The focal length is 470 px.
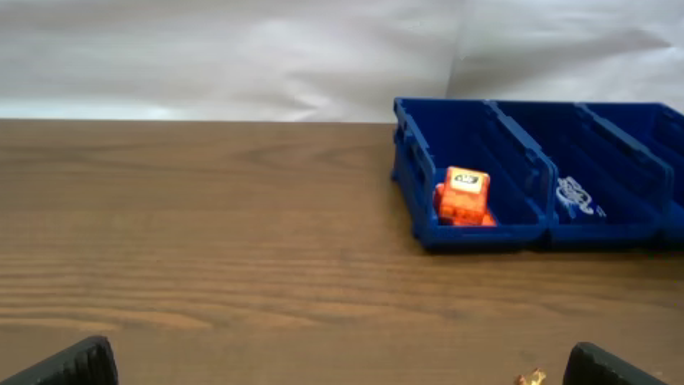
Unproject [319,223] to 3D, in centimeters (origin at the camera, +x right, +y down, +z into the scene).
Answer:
(-2.0, 2.8, 42.6)

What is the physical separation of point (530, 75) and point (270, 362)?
0.498 meters

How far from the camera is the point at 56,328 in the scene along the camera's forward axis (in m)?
0.304

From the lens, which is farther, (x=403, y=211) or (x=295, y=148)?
(x=295, y=148)

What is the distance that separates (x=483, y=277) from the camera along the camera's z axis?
0.374 m

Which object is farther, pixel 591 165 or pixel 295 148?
pixel 295 148

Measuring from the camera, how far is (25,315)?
311 millimetres

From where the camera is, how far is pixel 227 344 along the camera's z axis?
0.303m

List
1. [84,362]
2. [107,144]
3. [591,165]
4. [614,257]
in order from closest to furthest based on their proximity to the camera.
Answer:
[84,362] < [614,257] < [591,165] < [107,144]

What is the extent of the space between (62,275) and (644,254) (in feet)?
1.588

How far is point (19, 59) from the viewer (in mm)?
545

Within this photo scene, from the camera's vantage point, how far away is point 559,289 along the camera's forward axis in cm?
36.7

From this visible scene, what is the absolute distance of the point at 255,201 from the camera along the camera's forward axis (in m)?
0.448

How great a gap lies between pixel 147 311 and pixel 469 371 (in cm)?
22.1

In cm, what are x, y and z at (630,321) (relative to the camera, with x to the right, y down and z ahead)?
(21.1, 9.4, 34.2)

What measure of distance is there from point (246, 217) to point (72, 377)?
1.126ft

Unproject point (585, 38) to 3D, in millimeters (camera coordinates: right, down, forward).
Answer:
(303, -192, 585)

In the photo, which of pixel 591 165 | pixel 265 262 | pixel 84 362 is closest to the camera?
pixel 84 362

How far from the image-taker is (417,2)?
54.2 centimetres

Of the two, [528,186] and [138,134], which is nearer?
[528,186]

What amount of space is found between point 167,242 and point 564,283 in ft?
1.070

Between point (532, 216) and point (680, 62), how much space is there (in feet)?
1.364

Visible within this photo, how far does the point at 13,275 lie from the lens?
344mm
